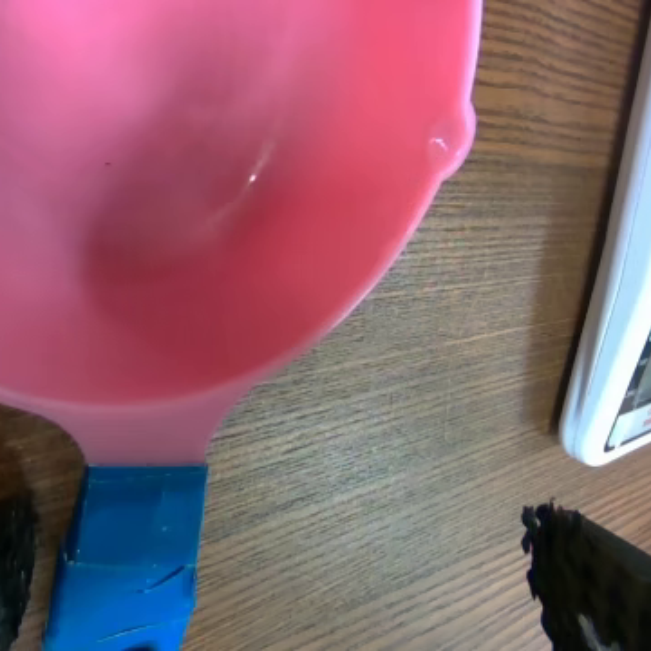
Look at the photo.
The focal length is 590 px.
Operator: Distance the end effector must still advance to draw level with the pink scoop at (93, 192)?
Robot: Approx. 1.5 cm.
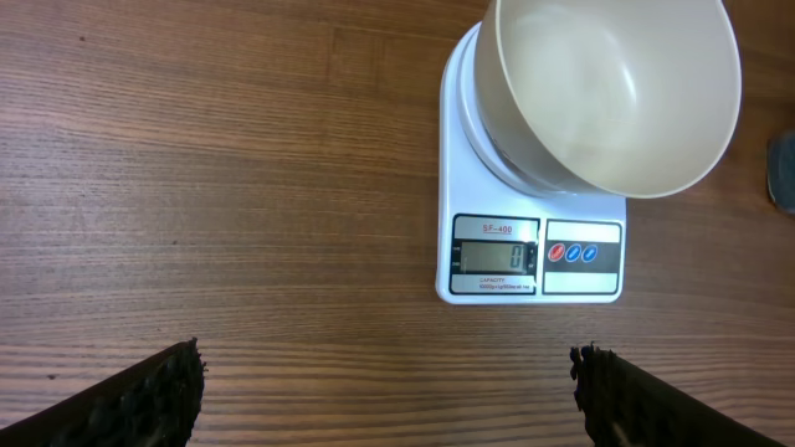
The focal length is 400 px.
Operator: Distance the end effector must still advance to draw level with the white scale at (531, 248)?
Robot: Approx. 18.1 cm.
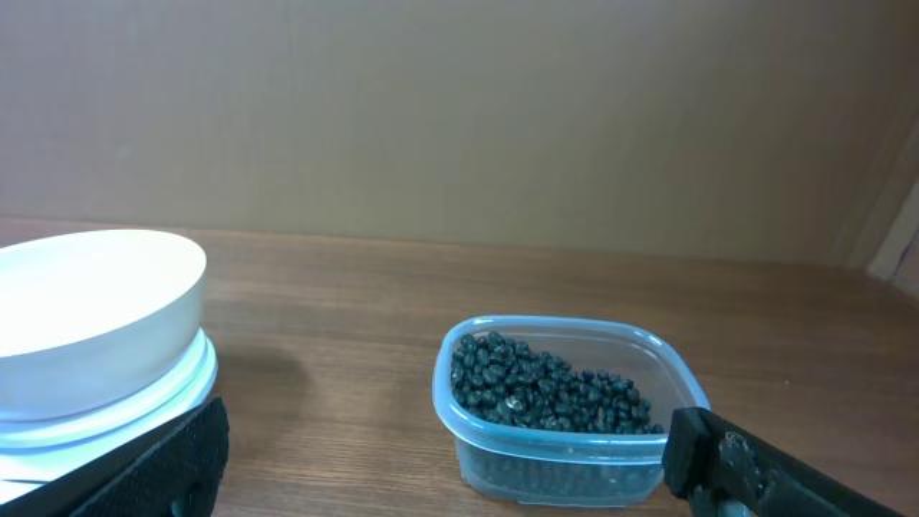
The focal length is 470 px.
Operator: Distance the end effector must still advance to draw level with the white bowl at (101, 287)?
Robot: Approx. 25.0 cm.
